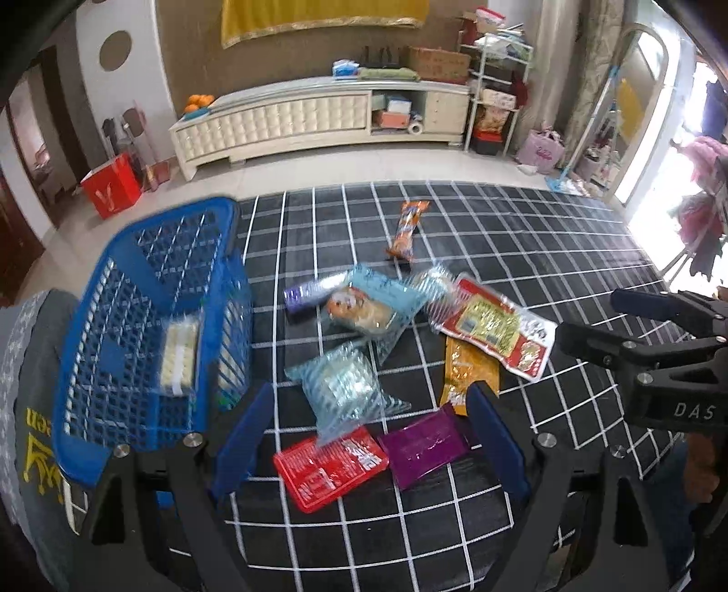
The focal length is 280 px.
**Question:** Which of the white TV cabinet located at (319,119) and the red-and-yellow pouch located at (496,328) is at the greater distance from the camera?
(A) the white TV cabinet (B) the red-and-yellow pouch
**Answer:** A

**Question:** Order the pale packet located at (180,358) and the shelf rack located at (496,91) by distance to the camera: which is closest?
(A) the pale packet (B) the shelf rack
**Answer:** A

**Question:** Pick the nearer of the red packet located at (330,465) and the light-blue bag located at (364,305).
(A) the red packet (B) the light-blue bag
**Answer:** A

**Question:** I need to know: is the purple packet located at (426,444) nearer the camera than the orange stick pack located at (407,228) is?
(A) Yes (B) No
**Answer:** A

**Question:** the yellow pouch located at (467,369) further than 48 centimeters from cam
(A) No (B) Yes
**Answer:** A

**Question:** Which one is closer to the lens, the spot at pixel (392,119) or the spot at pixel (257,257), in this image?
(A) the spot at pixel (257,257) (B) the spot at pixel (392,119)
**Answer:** A

